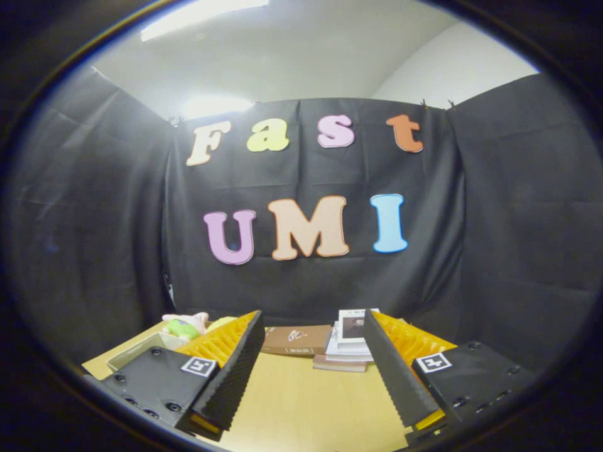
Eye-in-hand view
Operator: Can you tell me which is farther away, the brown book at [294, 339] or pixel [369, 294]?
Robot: pixel [369, 294]
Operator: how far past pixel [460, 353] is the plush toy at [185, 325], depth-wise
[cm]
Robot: 55.7
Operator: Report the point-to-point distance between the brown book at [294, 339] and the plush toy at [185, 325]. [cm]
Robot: 42.5
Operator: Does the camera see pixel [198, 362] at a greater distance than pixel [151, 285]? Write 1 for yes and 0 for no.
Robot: 0
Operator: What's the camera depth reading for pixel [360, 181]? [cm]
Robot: 95.1
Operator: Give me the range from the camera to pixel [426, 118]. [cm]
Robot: 85.2
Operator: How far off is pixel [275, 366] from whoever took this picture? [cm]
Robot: 50.7
